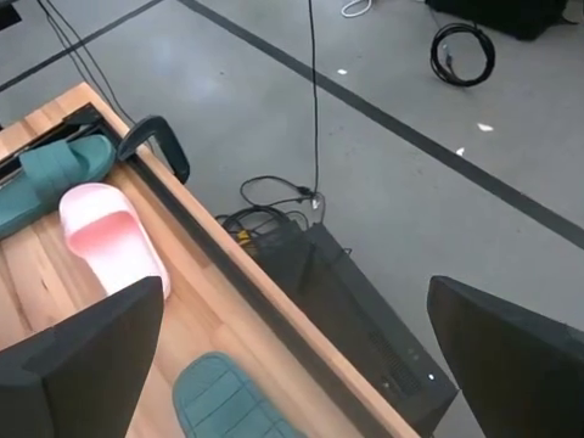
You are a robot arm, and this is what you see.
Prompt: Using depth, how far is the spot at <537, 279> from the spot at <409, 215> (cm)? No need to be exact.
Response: 45

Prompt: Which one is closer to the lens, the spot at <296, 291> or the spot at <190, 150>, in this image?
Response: spot at <296, 291>

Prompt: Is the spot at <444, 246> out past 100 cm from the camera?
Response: yes

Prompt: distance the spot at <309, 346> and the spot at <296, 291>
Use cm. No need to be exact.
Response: 41

